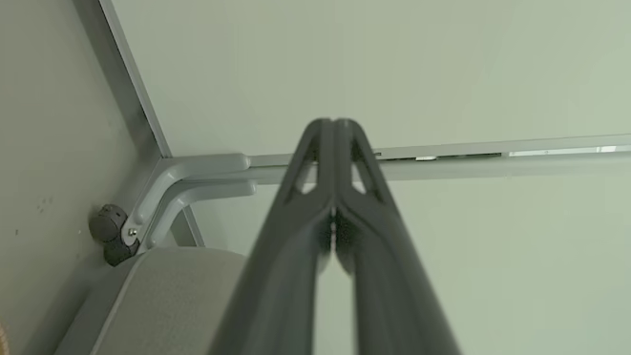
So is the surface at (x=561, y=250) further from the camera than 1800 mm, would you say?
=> no
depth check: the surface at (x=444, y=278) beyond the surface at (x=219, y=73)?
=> yes
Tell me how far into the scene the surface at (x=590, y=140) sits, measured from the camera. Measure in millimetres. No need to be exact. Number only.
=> 845
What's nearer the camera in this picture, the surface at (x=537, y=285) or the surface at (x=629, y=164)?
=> surface at (x=629, y=164)
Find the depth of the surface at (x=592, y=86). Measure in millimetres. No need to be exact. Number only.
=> 769
